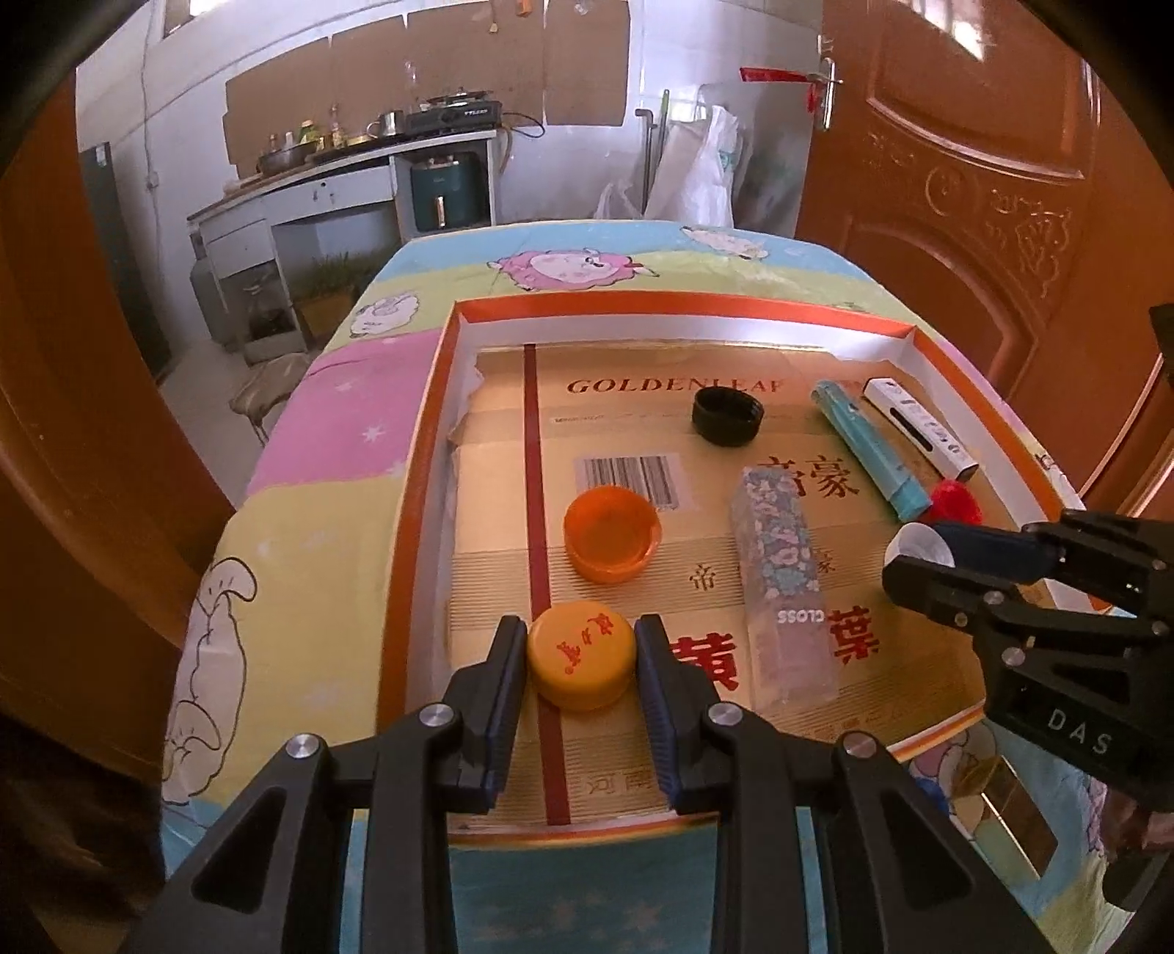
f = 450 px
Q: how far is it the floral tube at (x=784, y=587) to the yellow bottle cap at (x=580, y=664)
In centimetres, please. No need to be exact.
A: 6 cm.
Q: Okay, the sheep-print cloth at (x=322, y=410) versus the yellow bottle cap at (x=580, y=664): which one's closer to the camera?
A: The yellow bottle cap.
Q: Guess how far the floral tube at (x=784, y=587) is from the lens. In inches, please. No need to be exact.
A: 5 in.
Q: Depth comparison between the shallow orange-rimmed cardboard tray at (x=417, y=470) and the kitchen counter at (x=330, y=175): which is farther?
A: The kitchen counter.
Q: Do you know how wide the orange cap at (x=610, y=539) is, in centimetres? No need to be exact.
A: 3 cm.
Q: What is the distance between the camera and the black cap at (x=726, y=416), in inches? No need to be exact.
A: 7 in.
